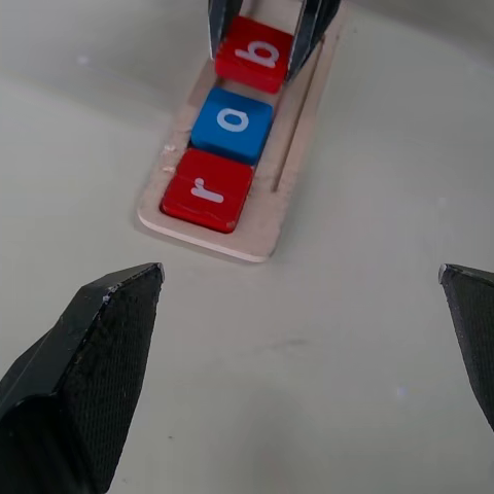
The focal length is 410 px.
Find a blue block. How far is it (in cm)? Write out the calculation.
Position in the image: (232, 126)
Endpoints: (199, 115), (266, 137)
Size in the image = sqrt((266 - 199)^2 + (137 - 115)^2) = 71 px
Physical size ≈ 3.0 cm
Depth = focal length * physical size / size in the image = 410 * 3.0 / 71 = 17.3 cm
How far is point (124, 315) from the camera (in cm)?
7.8
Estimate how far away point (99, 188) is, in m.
0.165
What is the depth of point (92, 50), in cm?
19.2
